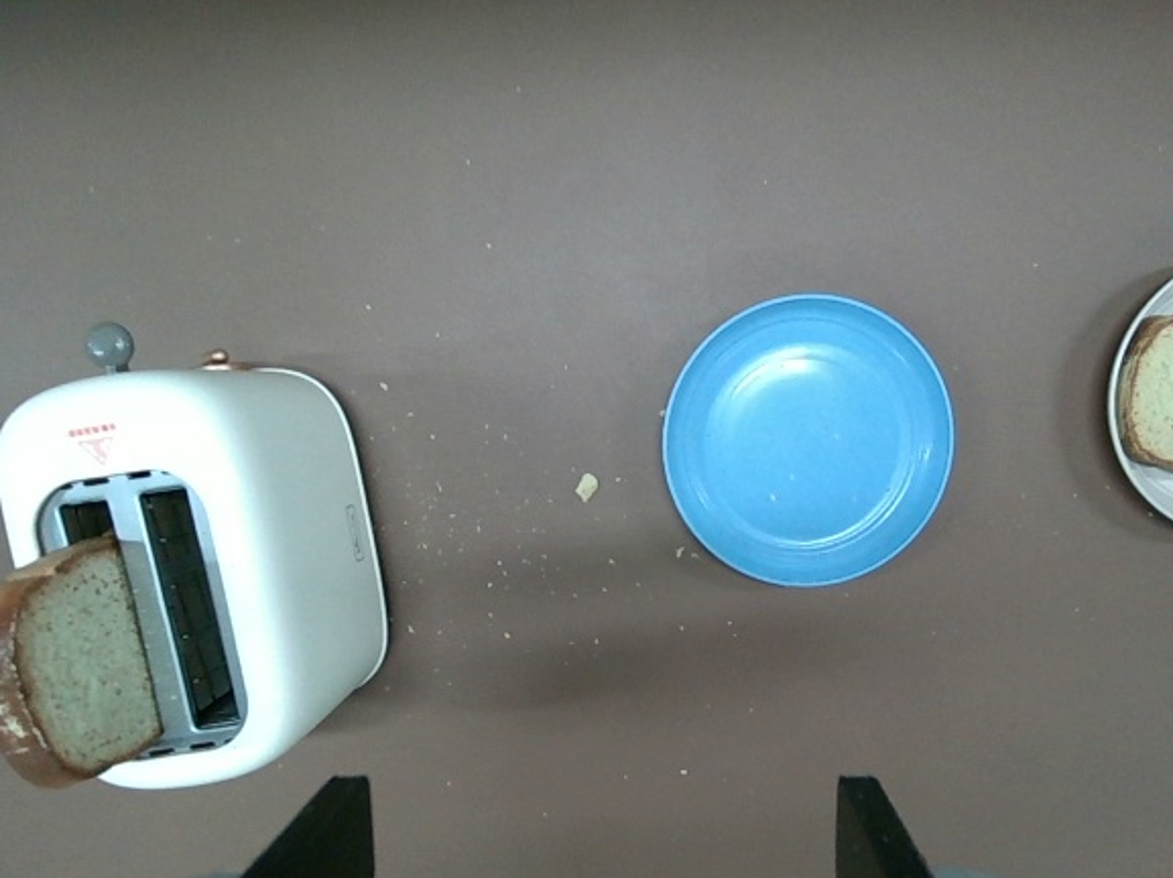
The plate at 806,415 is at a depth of 55 cm.
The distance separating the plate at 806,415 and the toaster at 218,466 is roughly 36 cm.
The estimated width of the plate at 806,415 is 20 cm.
